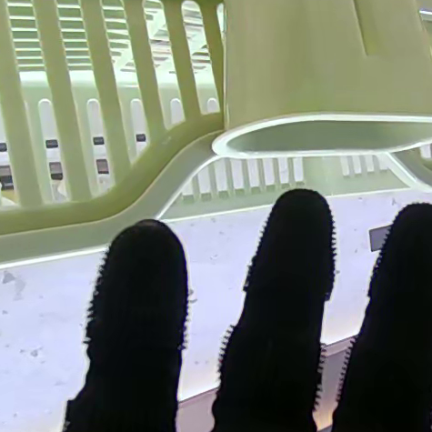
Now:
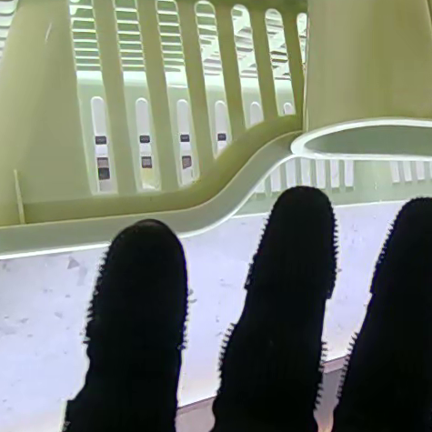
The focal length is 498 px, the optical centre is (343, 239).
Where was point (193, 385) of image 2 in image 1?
hidden
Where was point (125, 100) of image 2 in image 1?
[24, 103]
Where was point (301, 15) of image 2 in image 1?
[220, 6]
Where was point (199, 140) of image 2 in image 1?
[114, 143]
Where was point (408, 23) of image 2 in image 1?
[330, 10]
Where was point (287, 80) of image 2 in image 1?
[209, 75]
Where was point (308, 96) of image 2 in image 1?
[228, 92]
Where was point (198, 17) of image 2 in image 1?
[105, 11]
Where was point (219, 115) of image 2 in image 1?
[136, 114]
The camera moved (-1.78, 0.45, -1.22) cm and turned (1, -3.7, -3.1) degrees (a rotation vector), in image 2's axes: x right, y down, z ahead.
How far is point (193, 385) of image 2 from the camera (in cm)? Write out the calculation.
Match in image 1: hidden, so can't triangulate
Estimated depth ≈ 61.8 cm
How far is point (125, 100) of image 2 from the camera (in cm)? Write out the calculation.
Match in image 1: (24, 103)
Lens distortion: small
With the camera's turn undone = (24, 103) rotated by (-1, 3.7, 3.1) degrees = (76, 102)
Parallax in x = 76 - 125 = -49 px
Pixels from centre = 76 - 343 = -267 px
Depth = (focal length × move right - pixels from centre × move ahead) / parallax = (498 × (-1.78) - (-267) × (-1.22)) / (-49) = (-886.44 - 325.74) / (-49) = -1212.18 / (-49) = 24.7 cm
